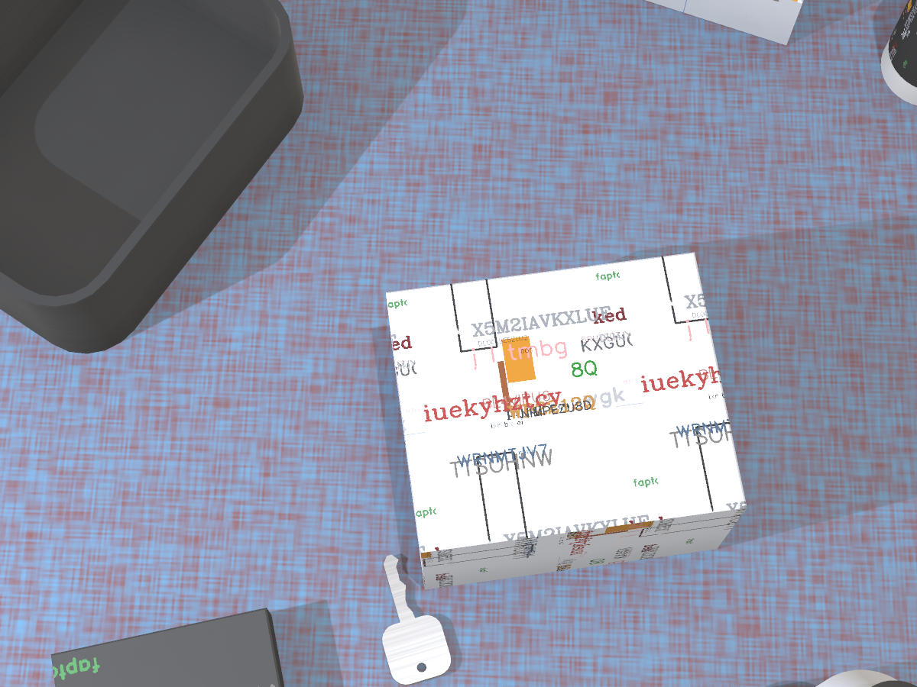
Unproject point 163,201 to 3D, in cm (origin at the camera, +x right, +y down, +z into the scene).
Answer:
(-12.6, -6.1, 68.4)

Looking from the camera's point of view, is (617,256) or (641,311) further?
(617,256)

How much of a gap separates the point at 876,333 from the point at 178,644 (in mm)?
340

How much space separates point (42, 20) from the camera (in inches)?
29.93

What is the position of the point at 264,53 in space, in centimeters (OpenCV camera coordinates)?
(-9.4, -14.0, 77.1)

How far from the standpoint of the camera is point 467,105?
76.7 centimetres

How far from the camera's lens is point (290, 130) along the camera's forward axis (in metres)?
0.762

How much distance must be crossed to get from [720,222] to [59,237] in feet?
1.010

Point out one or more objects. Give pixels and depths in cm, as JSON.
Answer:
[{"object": "box", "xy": [563, 420], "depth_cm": 63.3}]

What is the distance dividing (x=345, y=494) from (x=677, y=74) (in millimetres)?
260

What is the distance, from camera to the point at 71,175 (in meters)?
0.752

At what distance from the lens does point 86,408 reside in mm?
717

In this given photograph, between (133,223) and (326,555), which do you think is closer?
(326,555)

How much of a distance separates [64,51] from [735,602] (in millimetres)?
409

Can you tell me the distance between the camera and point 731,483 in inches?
24.59

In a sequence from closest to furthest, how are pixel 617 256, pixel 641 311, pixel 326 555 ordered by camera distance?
1. pixel 641 311
2. pixel 326 555
3. pixel 617 256

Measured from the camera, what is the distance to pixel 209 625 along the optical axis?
0.664 m

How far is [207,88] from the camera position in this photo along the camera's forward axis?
767 millimetres
